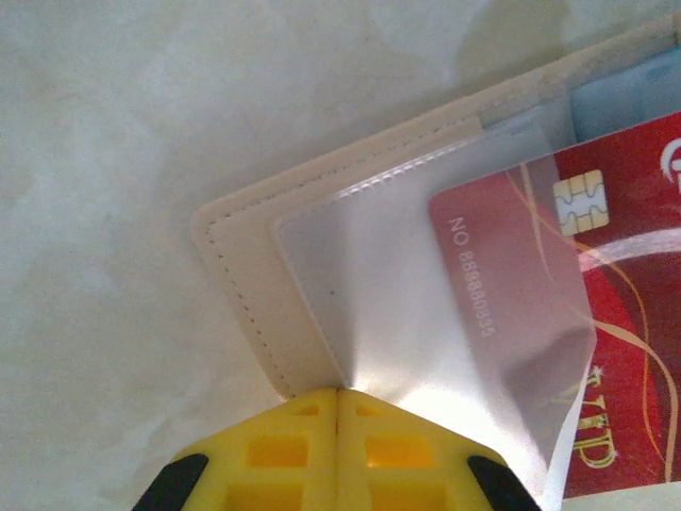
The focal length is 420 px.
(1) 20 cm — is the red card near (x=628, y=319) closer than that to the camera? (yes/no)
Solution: yes
